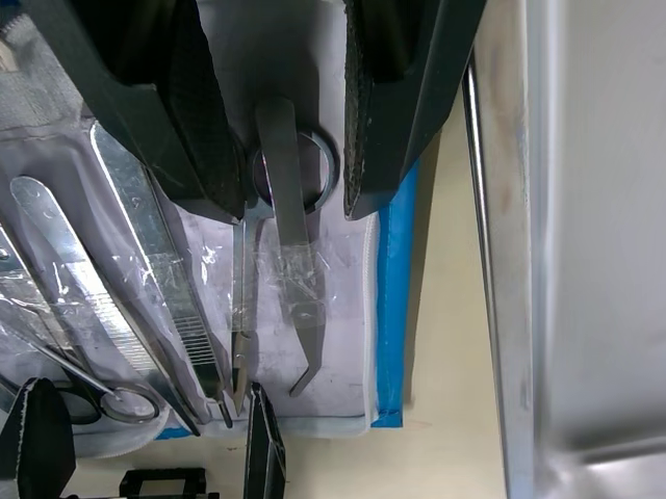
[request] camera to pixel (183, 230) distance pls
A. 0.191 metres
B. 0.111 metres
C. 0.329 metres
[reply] B.
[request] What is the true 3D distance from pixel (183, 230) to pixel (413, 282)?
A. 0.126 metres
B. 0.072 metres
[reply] B.
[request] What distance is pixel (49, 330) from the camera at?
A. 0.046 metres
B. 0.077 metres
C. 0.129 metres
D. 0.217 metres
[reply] C.
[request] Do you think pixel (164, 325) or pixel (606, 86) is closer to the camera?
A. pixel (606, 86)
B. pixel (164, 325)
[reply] A.
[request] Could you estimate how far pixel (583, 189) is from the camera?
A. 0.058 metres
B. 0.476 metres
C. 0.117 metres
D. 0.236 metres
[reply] C.
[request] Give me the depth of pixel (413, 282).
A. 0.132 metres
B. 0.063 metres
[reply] A.
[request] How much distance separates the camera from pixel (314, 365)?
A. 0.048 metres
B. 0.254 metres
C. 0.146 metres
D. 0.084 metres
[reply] C.
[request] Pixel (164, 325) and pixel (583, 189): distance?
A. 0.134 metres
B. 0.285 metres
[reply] A.
